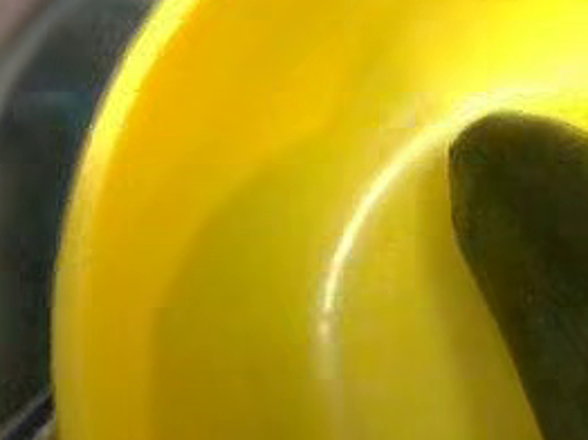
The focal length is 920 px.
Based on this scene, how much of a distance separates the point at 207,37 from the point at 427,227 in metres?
0.04

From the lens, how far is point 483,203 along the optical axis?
10.7 cm

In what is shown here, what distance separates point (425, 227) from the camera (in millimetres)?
117

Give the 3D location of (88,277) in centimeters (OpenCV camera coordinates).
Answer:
(-2.0, 0.6, 8.7)

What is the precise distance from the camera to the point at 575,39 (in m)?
0.12

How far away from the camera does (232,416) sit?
105 mm

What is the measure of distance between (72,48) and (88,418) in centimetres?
9.0

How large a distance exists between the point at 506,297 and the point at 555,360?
0.01 metres

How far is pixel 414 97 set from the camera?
0.385 feet

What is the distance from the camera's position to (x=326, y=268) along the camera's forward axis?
0.374 ft

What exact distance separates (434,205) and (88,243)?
0.158ft

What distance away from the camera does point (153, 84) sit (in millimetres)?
91

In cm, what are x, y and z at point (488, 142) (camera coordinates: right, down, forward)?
(2.2, -0.9, 10.9)

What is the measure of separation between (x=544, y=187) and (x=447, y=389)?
29mm

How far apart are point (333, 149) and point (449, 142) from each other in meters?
0.01

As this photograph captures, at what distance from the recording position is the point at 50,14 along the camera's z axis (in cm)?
16.0

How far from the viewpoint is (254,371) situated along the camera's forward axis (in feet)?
0.36

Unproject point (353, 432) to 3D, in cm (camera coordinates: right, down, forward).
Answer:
(0.6, 2.5, 11.2)
